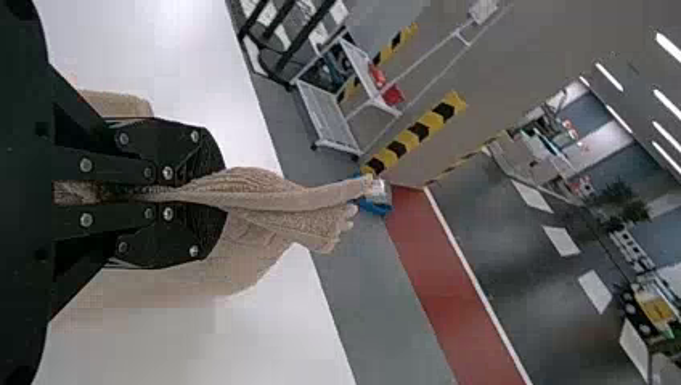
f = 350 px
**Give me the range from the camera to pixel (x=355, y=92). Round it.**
252 centimetres.

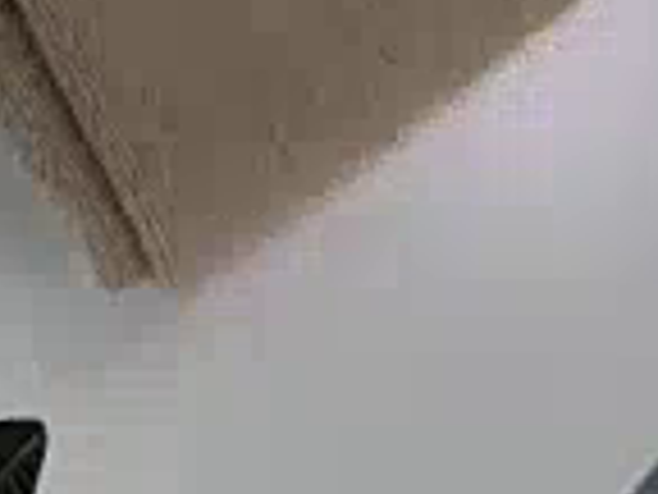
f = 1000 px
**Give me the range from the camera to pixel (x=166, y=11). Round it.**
25 centimetres.

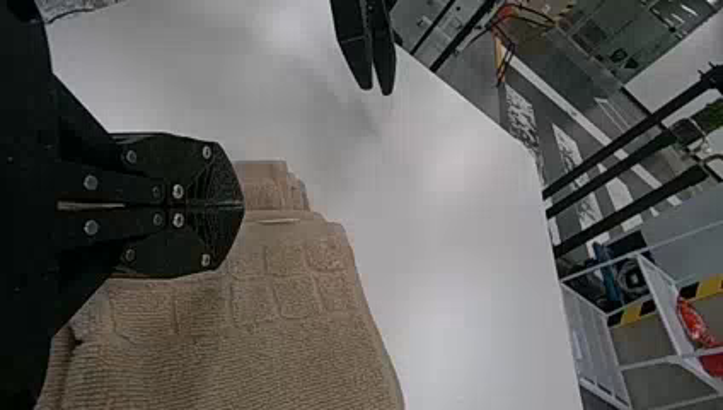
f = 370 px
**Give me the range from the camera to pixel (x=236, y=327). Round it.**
21 centimetres.

